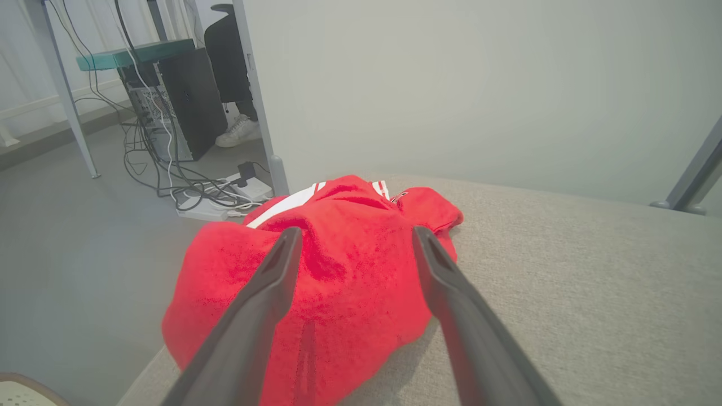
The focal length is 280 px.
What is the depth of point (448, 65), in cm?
55.0
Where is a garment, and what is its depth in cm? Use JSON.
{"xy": [359, 313], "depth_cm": 13.6}
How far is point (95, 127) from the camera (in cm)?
166.6
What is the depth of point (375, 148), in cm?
69.5
